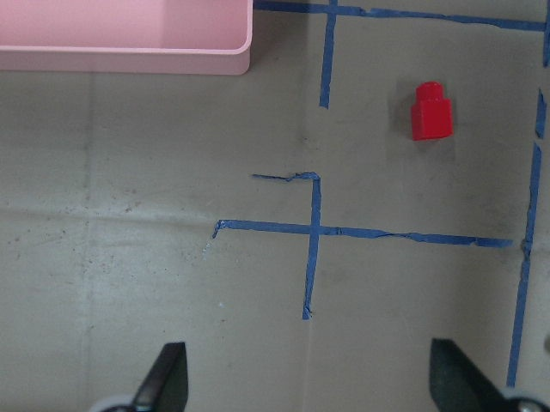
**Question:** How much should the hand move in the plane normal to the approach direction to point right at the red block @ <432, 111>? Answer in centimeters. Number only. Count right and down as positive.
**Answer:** 14.5, -12.6

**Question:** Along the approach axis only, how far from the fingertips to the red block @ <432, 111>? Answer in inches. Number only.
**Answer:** 10.2

